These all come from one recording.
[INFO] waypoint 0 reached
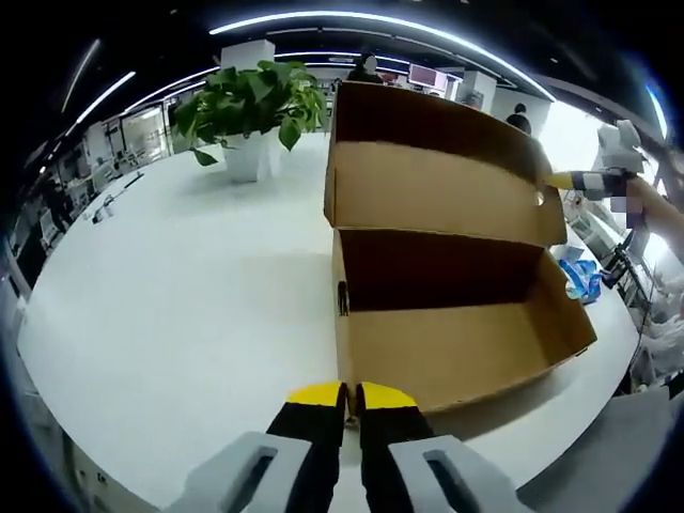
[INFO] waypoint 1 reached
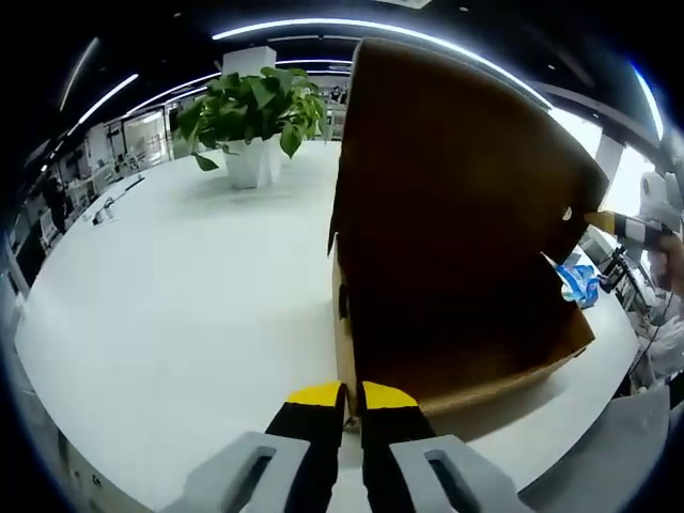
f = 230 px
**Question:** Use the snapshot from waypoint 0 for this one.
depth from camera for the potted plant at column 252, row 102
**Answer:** 0.284 meters

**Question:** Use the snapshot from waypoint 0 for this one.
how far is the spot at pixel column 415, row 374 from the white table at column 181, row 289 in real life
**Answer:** 0.305 meters

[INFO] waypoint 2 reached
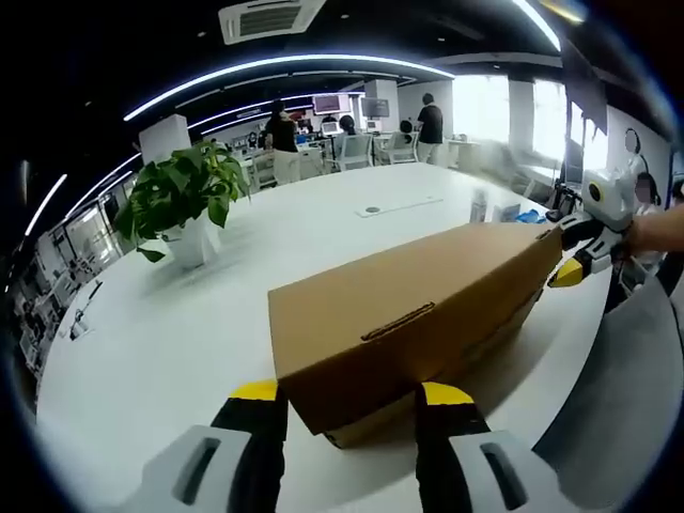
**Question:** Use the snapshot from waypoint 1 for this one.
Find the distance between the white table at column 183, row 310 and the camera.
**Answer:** 0.223 meters

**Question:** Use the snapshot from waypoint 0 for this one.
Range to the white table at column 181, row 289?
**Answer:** 0.241 meters

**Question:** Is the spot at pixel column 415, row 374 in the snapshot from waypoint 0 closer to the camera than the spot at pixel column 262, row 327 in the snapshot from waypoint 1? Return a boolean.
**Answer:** True

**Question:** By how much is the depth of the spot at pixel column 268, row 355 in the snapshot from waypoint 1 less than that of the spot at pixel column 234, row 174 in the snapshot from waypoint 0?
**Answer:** 0.237 meters

